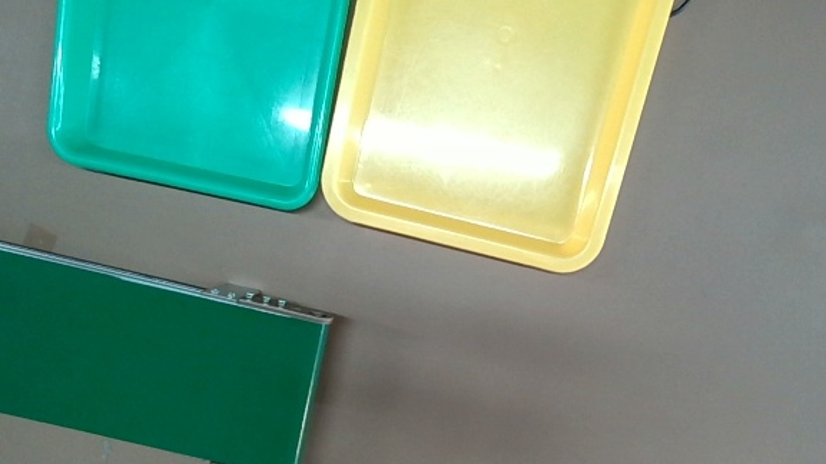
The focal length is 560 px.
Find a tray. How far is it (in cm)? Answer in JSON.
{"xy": [496, 79], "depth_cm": 51.0}
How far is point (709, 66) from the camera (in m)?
0.51
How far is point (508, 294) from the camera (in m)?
0.54
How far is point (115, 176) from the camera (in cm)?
53.3
